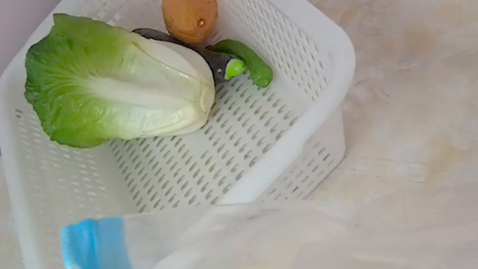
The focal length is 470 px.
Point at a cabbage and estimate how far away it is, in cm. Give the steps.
Position in the image: (115, 86)
Edge pixels: (25, 73), (213, 105)
Size in pixels = sqrt((213 - 25)^2 + (105 - 73)^2) = 191 px
Real size: about 18.0 cm
Depth = focal length * real size / size in pixels = 470 * 18.0 / 191 = 44.3 cm
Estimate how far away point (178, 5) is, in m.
0.455
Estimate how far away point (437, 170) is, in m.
0.325
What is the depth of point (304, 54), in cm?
33.8
